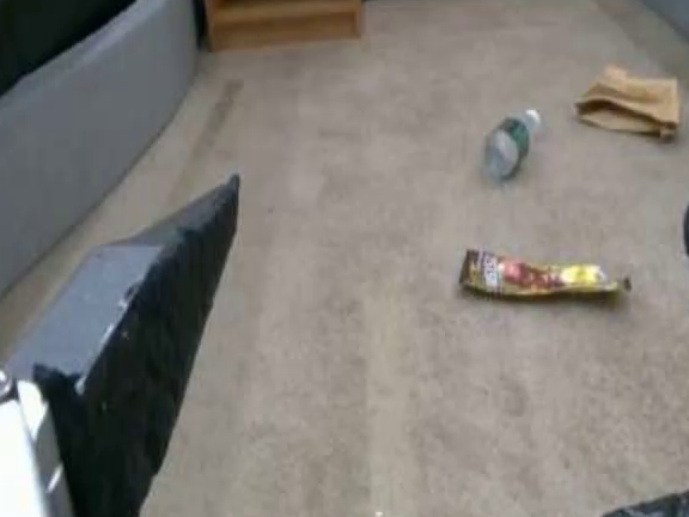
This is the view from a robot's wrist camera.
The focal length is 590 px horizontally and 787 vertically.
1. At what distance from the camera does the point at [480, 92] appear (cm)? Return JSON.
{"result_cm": 120.7}
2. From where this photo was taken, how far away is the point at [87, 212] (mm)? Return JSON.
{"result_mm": 1012}
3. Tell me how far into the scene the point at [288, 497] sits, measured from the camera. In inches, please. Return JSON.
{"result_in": 23.0}
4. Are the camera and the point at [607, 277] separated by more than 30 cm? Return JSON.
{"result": true}
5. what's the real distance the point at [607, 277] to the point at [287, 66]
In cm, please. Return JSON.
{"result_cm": 93.8}
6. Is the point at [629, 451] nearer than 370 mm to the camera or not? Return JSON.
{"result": false}
